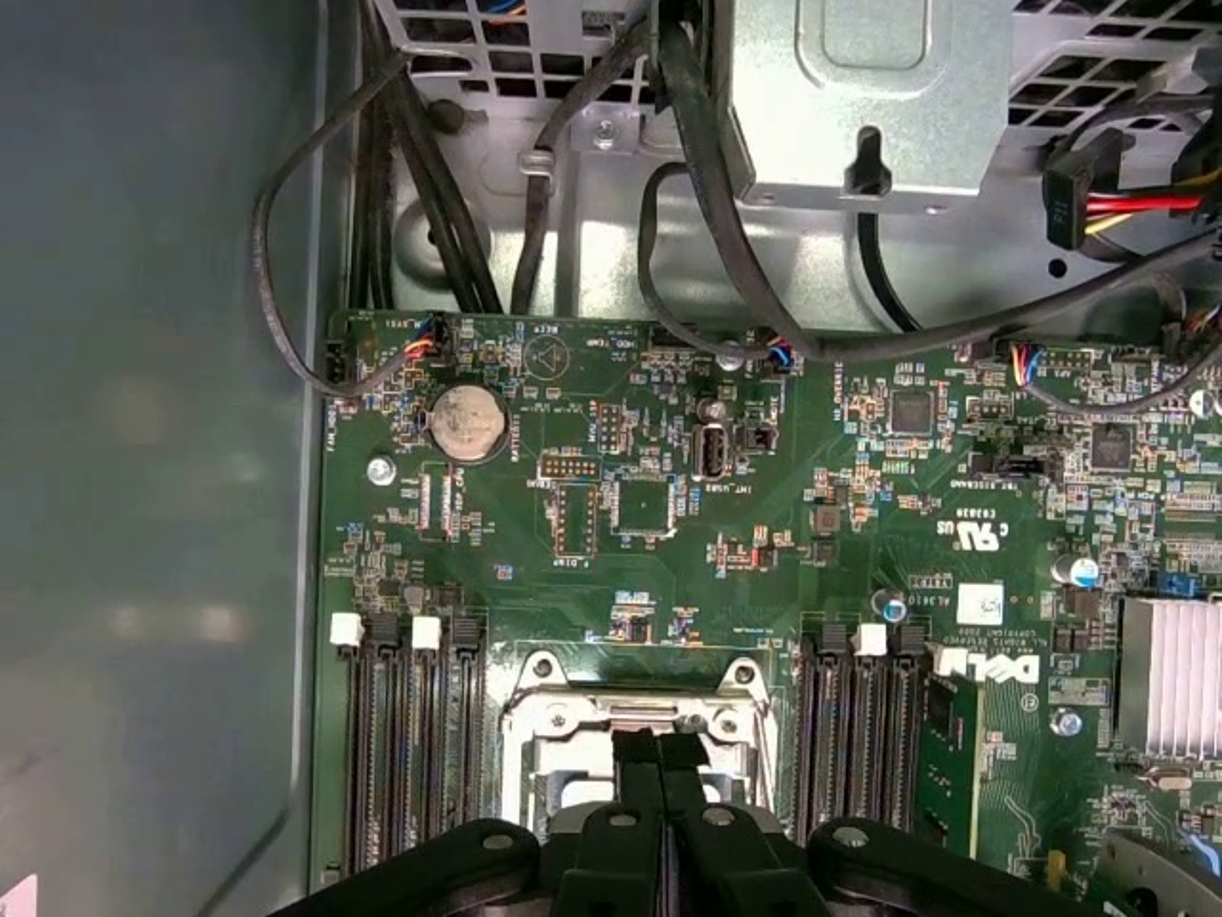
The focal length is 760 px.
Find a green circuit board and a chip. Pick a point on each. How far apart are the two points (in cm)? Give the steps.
Green circuit board: pixel (676, 514), depth ≈ 20.9 cm
Chip: pixel (909, 405), depth ≈ 21.0 cm
Offset across the image ≈ 7.2 cm
Depth offset = 21.0 - 20.9 = 0.1 cm
Straight-line distance = √(offset across the image² + depth offset²) = √(7.2² + 0.1²) = 7.2 cm
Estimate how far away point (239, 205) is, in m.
0.160
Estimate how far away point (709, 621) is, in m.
0.210
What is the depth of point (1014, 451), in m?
0.212
